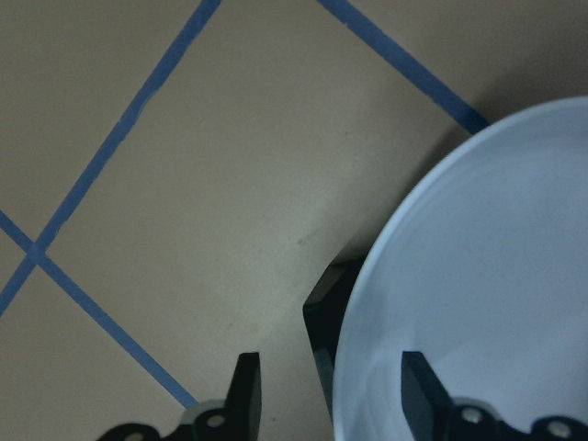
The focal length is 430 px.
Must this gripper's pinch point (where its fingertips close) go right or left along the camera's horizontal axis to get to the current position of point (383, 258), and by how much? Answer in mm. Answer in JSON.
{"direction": "right", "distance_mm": 30}

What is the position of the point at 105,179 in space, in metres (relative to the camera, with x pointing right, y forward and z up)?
(-0.116, 0.259, 0.026)

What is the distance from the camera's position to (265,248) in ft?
0.801

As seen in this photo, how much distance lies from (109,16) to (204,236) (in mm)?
138

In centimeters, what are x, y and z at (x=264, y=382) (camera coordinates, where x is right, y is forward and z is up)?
(-1.9, 25.5, -9.6)

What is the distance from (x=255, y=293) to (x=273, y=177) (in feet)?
0.224

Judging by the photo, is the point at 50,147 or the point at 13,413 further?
the point at 13,413

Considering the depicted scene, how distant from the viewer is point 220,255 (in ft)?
0.821

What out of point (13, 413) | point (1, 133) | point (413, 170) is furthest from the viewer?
point (13, 413)

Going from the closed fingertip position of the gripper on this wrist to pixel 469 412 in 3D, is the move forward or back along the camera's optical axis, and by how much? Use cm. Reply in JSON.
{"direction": "back", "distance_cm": 5.0}

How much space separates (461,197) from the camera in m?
0.222

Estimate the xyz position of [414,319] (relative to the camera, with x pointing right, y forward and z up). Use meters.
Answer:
(0.065, 0.233, -0.053)

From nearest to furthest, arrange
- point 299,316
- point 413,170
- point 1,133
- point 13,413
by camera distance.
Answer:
point 413,170 → point 299,316 → point 1,133 → point 13,413

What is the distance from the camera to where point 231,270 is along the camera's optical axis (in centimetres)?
25.0

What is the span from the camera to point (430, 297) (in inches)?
9.22

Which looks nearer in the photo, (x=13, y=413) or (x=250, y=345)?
(x=250, y=345)

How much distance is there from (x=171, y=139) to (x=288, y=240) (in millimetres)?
90

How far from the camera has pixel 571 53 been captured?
0.659ft

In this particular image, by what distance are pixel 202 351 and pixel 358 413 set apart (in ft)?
0.341

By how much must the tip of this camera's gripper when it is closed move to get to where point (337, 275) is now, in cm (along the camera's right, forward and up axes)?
(0.8, 4.9, 3.1)

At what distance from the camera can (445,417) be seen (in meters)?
0.112

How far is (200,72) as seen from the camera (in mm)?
238

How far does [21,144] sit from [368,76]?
217 millimetres

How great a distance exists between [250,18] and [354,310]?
0.532ft

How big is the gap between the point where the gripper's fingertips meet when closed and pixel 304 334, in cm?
8.7

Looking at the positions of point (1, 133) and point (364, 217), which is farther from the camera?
point (1, 133)

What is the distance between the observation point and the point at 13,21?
0.258 m
